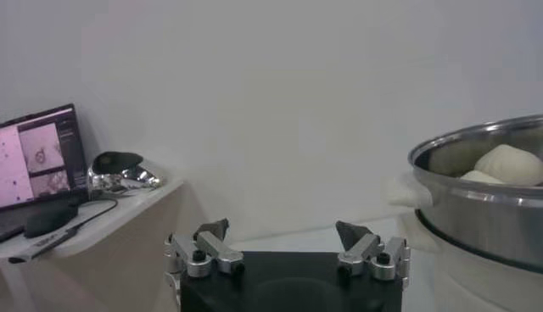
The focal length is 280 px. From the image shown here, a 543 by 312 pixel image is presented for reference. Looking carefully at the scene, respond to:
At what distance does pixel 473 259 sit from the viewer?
0.26m

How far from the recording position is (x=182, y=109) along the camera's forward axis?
709mm

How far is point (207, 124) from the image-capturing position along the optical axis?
27.84 inches

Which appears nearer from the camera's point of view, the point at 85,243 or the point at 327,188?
the point at 85,243

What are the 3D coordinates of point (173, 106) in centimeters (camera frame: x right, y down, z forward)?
(-25.3, -12.9, 71.1)

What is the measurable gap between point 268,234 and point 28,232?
0.50m

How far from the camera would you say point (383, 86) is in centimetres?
63.1

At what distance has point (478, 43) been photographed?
579mm

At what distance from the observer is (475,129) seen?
411 mm

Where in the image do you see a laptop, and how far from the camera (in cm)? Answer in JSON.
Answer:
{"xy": [38, 160], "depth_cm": 75.4}

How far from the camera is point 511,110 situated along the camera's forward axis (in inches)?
23.19

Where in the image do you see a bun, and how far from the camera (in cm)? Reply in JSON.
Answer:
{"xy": [512, 164], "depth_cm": 35.7}

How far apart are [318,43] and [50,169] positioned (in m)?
0.78

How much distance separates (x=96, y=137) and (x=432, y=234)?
2.659 feet

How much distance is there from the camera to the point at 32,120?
0.75 metres

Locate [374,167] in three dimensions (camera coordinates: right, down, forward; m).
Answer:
(0.245, 0.025, 0.670)

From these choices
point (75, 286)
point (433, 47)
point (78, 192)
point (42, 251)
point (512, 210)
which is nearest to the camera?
point (512, 210)

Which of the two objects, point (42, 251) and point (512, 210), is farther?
point (42, 251)

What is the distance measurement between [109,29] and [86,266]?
0.70 m
